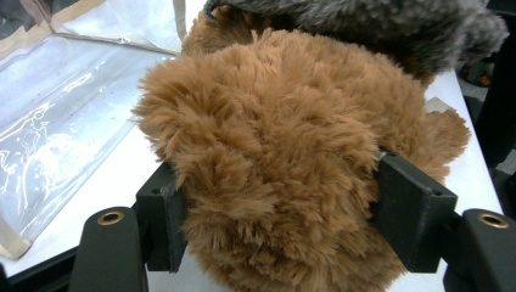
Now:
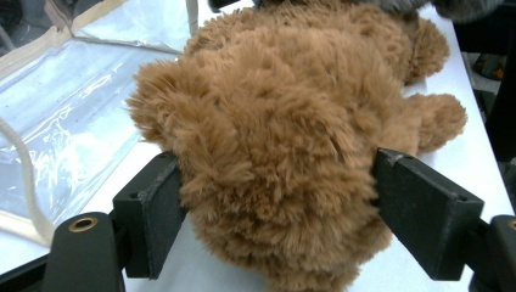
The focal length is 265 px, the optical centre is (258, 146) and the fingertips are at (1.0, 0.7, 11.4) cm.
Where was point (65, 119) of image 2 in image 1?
[40, 119]
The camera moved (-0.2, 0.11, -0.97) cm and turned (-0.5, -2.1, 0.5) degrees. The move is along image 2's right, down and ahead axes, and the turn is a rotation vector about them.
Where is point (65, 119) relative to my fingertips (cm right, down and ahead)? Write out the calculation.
In image 1: (40, 119)
Lens distortion: small
With the camera's turn undone = (40, 119) rotated by (0.5, 2.1, -0.5) degrees = (55, 119)
Disparity in x = 55 − 65 = -10 px
Pixels from centre = 55 − 258 = -203 px
Depth = (focal length × move right − pixels from centre × move ahead) / disparity = (265 × (-0.2) − (-203) × (-0.97)) / (-10) = (-53 − 196.91) / (-10) = -249.91 / (-10) = 25.0 cm
Right of the camera ≈ -18.4 cm
Down from the camera ≈ -2.5 cm
Offset = (right, down, depth) − fingertips = (-18.4, -2.5, 25.0) − (1.0, 0.7, 11.4) = (-19.4, -3.2, 13.6) cm
Would closing now pinch that exact spot? no
